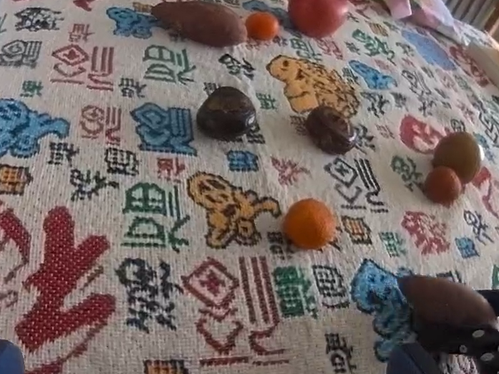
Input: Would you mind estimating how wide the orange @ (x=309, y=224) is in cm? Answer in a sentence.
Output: The estimated width of the orange @ (x=309, y=224) is 3.2 centimetres.
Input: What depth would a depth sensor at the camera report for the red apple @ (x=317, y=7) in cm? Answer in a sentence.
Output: By my estimate, the red apple @ (x=317, y=7) is 42.9 centimetres from the camera.
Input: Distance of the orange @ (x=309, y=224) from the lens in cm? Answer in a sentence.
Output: The depth of the orange @ (x=309, y=224) is 26.2 centimetres.
